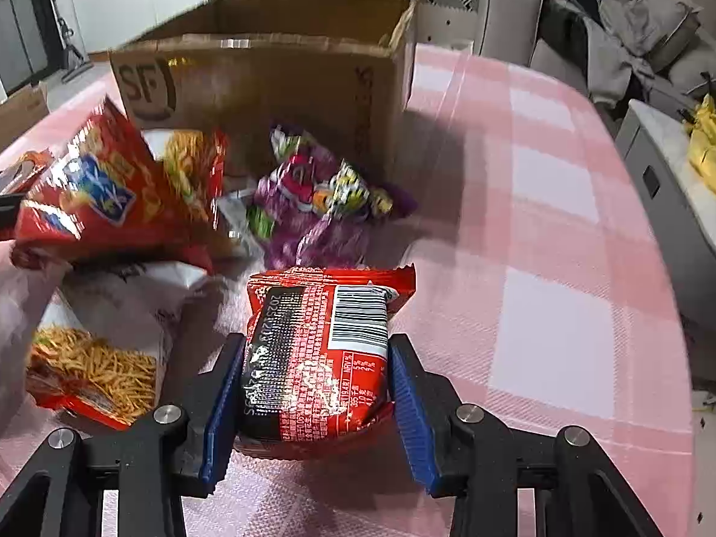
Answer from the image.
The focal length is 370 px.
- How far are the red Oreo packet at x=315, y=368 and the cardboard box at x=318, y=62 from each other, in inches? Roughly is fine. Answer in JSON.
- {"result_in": 7}
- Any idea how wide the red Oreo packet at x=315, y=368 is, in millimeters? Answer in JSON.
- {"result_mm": 42}
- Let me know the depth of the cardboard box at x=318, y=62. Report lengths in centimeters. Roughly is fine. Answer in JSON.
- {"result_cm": 20}
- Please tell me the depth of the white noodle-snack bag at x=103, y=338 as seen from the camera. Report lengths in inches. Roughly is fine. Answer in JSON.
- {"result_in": 6}
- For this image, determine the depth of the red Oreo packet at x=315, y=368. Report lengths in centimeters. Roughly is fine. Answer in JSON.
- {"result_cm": 10}
